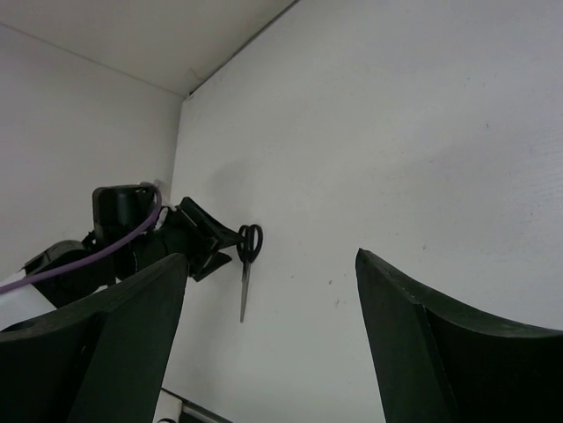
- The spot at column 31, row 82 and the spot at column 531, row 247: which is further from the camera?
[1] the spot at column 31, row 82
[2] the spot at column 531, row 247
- [1] the spot at column 31, row 82
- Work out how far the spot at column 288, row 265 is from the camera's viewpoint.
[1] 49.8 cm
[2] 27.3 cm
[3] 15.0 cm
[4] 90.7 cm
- [1] 49.8 cm
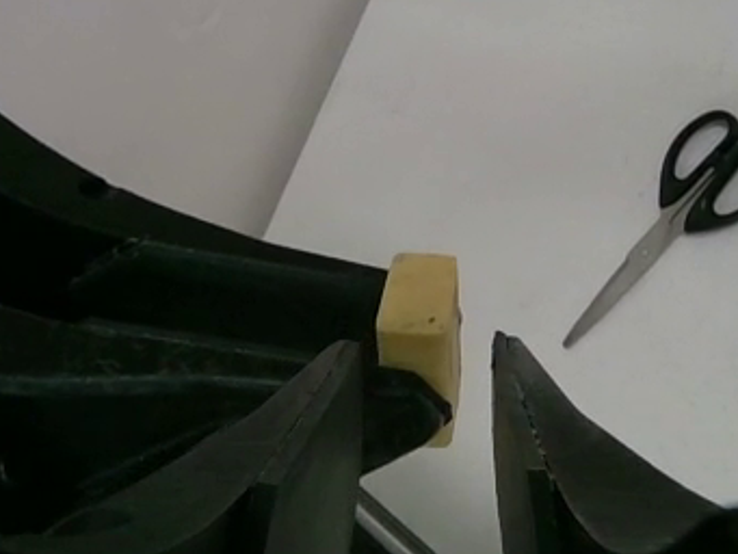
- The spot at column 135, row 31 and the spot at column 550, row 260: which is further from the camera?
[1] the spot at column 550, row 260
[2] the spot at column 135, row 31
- [2] the spot at column 135, row 31
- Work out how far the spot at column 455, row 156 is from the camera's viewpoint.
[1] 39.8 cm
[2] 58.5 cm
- [2] 58.5 cm
